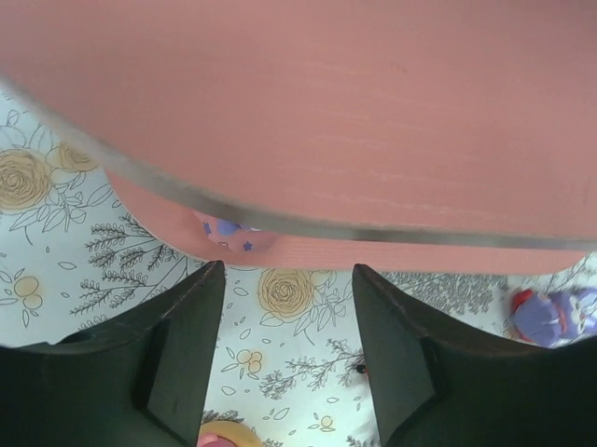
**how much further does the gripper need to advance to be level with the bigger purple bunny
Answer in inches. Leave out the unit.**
1.5

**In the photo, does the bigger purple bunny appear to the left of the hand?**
No

